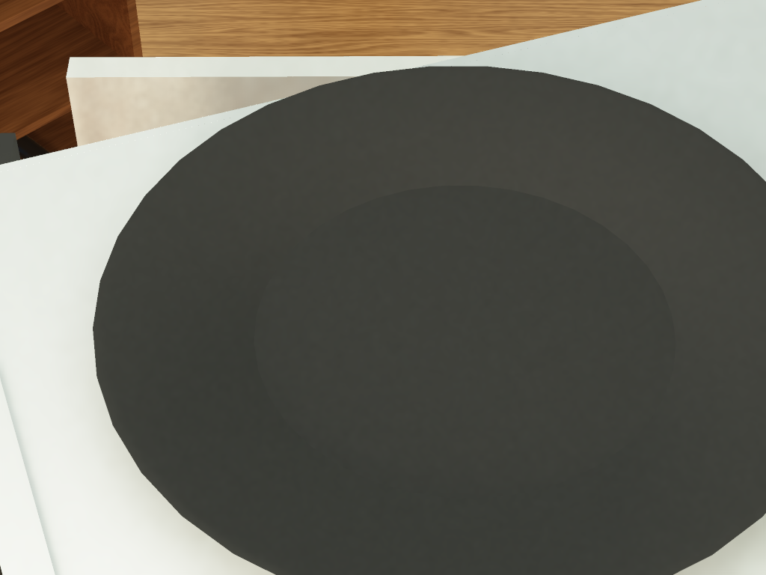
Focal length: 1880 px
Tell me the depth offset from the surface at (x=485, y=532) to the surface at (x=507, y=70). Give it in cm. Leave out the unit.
13.6
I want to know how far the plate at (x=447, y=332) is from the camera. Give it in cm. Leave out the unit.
62.3
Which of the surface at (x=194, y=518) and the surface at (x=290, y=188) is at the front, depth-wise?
surface at (x=194, y=518)
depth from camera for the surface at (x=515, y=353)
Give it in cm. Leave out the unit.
61.6
